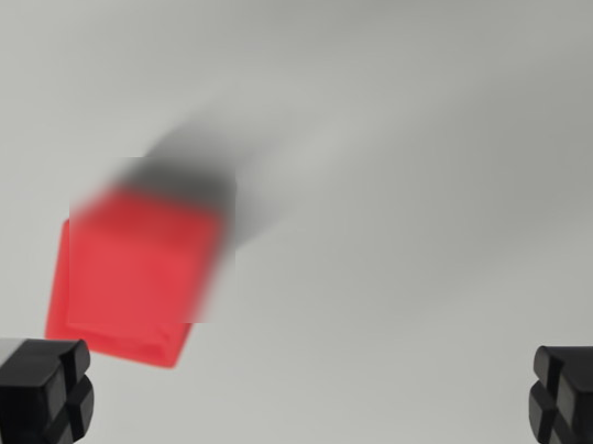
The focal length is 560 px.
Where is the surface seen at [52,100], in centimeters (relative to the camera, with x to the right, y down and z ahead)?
(-13.4, -6.7, 31.4)

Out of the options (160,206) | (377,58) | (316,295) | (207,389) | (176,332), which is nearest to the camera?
(176,332)

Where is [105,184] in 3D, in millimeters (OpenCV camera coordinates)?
(-110, -22, 328)

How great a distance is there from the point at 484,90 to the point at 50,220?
0.26 m

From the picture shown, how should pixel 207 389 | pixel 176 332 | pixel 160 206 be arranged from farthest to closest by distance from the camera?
1. pixel 207 389
2. pixel 160 206
3. pixel 176 332

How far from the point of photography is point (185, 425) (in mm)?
377

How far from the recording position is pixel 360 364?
0.36 metres

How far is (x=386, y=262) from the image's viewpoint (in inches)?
13.21

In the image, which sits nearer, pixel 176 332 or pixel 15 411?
pixel 15 411

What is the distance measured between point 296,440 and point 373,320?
4.00 inches

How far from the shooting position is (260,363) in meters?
0.36

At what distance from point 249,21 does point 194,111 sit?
0.06m

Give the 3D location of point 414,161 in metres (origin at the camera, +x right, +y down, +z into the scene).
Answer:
(0.067, -0.035, 0.316)

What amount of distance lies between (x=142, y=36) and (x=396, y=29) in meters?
0.14

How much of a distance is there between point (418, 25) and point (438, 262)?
137mm

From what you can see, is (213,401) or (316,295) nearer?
(316,295)

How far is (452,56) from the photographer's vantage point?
29.7cm

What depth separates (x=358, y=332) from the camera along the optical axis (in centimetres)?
35.1

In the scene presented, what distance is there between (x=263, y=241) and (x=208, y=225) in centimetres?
7.5

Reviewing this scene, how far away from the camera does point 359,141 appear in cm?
31.4

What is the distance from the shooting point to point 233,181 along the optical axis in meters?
0.32

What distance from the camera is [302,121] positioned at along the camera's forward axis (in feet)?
1.02

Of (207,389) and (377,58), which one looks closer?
(377,58)
